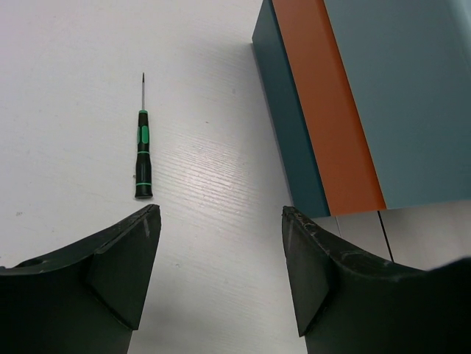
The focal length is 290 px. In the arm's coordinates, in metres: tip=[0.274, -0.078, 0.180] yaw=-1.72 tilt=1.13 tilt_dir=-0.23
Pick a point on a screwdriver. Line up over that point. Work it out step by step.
Screwdriver: pixel (143, 162)
Spot straight below the gripper: (197, 231)
Error right in the picture ≈ -0.061 m
Error up in the picture ≈ 0.070 m
Picture right, in the arm's axes = (cos(yaw), sin(yaw)) = (cos(-1.72), sin(-1.72)) = (-0.149, -0.989)
Picture up, in the arm's axes = (-sin(yaw), cos(yaw)) = (0.989, -0.149)
Move = error right × picture right + error up × picture up = -0.061 × (-0.149, -0.989) + 0.070 × (0.989, -0.149) = (0.078, 0.050) m
Goal = tip + move = (0.274, -0.078) + (0.078, 0.050) = (0.352, -0.028) m
Length of the move = √(0.078² + 0.050²) = 0.093 m
Lined up before the move (within 0.02 m)? 0.093 ≥ 0.02, so no
